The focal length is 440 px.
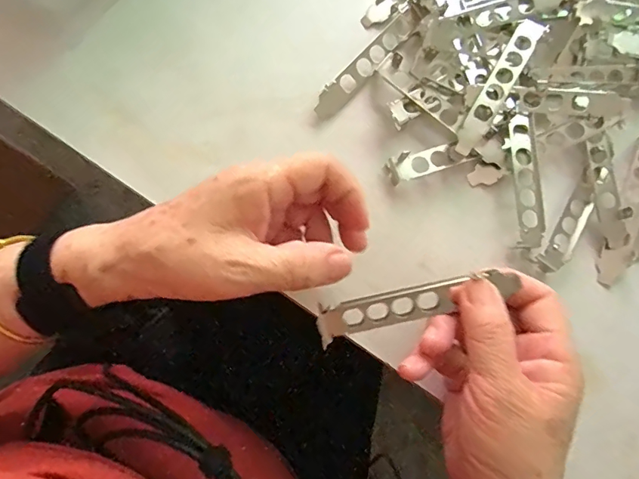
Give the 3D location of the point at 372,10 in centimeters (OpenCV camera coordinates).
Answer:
(4.3, -18.5, 36.0)

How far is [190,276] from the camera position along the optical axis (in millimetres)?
222

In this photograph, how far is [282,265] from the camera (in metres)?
0.224

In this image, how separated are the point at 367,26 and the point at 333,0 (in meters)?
0.035

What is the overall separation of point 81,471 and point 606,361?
1.121 ft

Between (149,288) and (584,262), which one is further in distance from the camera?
(584,262)

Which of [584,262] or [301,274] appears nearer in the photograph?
[301,274]

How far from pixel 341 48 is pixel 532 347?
25.5 centimetres

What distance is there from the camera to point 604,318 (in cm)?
31.5

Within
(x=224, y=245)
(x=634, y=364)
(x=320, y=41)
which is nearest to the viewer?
(x=224, y=245)

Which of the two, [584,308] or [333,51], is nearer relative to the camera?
[584,308]

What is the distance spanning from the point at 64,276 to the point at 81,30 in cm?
22.5

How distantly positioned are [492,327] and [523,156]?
6.06 inches

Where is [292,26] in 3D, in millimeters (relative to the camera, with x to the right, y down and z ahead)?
(-21, -171, 355)

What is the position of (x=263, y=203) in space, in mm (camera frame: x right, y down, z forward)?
(-29, -19, 236)

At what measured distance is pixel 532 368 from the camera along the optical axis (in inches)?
9.62

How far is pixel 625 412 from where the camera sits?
0.982ft

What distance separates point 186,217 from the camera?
0.740 ft

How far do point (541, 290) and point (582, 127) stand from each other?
143mm

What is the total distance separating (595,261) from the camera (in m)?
0.321

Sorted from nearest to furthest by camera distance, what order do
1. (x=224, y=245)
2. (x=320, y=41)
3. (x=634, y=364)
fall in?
(x=224, y=245), (x=634, y=364), (x=320, y=41)

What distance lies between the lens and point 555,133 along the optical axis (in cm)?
33.0

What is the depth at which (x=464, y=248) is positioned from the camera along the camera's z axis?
321 millimetres
